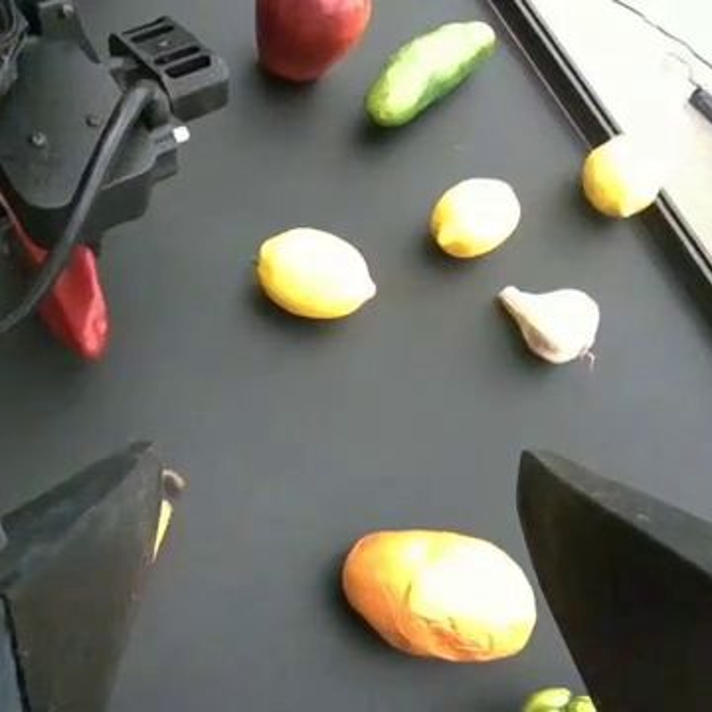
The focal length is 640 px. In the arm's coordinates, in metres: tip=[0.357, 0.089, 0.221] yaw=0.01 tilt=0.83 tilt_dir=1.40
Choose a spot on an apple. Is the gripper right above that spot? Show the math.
Apple: at (309, 30)
Going straight down, the gripper lands at: (214, 603)
Gap right in the picture ≈ 0.038 m
Gap up in the picture ≈ 0.359 m
Picture right, in the arm's axes = (cos(yaw), sin(yaw)) = (cos(0.01), sin(0.01)) = (1.000, 0.010)
Picture up, in the arm's axes = (-sin(yaw), cos(yaw)) = (-0.010, 1.000)
Move = gap right × picture right + gap up × picture up = 0.038 × (1.000, 0.010) + 0.359 × (-0.010, 1.000) = (0.034, 0.359) m
Target = tip + move = (0.357, 0.089) + (0.034, 0.359) = (0.391, 0.448) m
Length of the move = √(0.034² + 0.359²) = 0.361 m
Lined up (within 0.02 m)? 0.361 ≥ 0.02, so no
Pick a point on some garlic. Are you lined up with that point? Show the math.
Garlic: at (554, 315)
Going straight down, the gripper lands at: (214, 603)
Gap right in the picture ≈ 0.207 m
Gap up in the picture ≈ 0.177 m
Picture right, in the arm's axes = (cos(yaw), sin(yaw)) = (cos(0.01), sin(0.01)) = (1.000, 0.010)
Picture up, in the arm's axes = (-sin(yaw), cos(yaw)) = (-0.010, 1.000)
Move = gap right × picture right + gap up × picture up = 0.207 × (1.000, 0.010) + 0.177 × (-0.010, 1.000) = (0.205, 0.179) m
Target = tip + move = (0.357, 0.089) + (0.205, 0.179) = (0.562, 0.268) m
Length of the move = √(0.205² + 0.179²) = 0.272 m
Lined up (within 0.02 m)? 0.272 ≥ 0.02, so no
